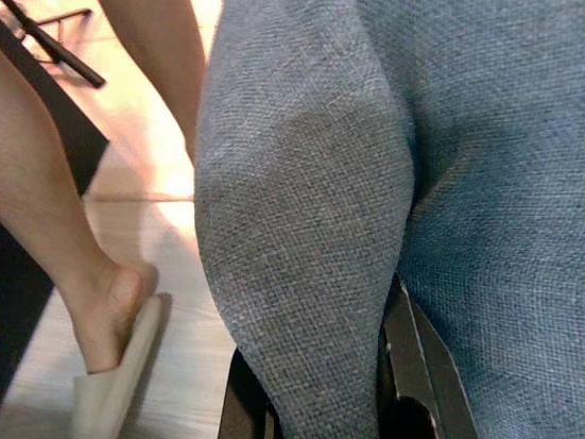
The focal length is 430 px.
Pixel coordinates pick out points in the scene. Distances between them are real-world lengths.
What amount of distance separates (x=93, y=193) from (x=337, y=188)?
2.772 feet

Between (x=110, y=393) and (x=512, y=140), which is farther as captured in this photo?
(x=110, y=393)

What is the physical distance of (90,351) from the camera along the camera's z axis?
1.887ft

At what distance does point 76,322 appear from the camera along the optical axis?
576 mm

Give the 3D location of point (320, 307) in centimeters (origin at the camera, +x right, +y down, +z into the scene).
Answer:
(0.4, 1.3, 6.6)

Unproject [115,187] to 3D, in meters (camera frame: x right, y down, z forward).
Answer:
(-0.336, -0.060, 0.826)

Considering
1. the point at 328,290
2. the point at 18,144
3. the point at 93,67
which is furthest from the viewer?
the point at 93,67

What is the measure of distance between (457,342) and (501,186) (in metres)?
0.035

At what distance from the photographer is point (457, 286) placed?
0.294 ft

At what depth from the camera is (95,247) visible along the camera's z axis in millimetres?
602

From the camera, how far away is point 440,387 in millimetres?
64

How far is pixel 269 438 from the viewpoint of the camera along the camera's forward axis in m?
0.060

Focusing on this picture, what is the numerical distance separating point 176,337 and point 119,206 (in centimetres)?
29.0

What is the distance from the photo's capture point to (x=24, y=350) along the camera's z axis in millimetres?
697

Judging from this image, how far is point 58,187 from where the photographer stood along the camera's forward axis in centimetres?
52.8

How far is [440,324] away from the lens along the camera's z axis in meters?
0.094

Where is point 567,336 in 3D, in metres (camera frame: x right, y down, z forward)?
(0.051, 0.022, 0.079)

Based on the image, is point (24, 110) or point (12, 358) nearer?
point (24, 110)

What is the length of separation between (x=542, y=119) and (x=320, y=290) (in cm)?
4.7

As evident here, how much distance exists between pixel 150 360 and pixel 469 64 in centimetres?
65.2

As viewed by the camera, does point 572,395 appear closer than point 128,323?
Yes

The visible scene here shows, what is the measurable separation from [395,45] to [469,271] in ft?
0.154

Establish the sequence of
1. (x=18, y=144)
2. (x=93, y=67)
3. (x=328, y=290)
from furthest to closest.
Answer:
1. (x=93, y=67)
2. (x=18, y=144)
3. (x=328, y=290)
